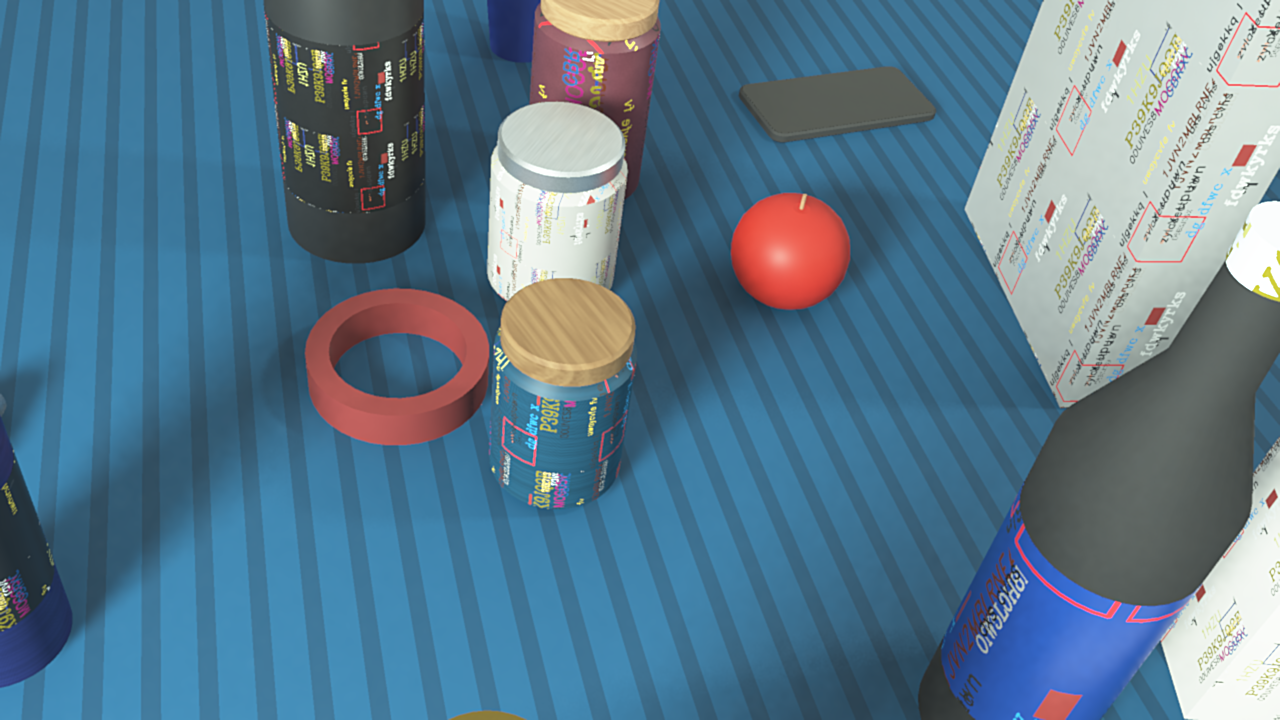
farthest of the jar located at (555, 197) and the phone located at (835, 103): the phone
pixel (402, 311) depth value: 72.5cm
camera-to-pixel (230, 716) distance: 55.3cm
farthest of pixel (999, 299) and pixel (1234, 698): pixel (999, 299)
